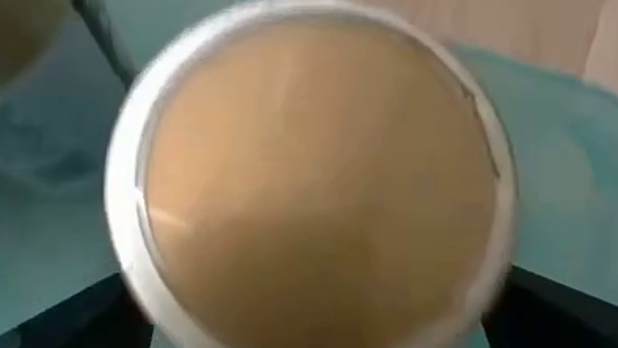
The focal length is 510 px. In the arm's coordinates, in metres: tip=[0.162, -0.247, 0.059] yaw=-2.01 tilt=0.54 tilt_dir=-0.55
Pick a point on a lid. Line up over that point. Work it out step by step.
Lid: at (314, 201)
Spot straight below the gripper: (310, 286)
Error right in the image ≈ -0.005 m
Error up in the image ≈ 0.012 m
Image right, in the arm's axes = (cos(yaw), sin(yaw)) = (cos(-2.01), sin(-2.01)) = (-0.425, -0.905)
Image up, in the arm's axes = (-sin(yaw), cos(yaw)) = (0.905, -0.425)
Move = error right × image right + error up × image up = -0.005 × (-0.425, -0.905) + 0.012 × (0.905, -0.425) = (0.013, -0.001) m
Goal = tip + move = (0.162, -0.247) + (0.013, -0.001) = (0.175, -0.248) m
Length of the move = √(0.013² + (-0.001)²) = 0.013 m
Lined up before moving (within 0.02 m)? 0.013 < 0.02, so yes
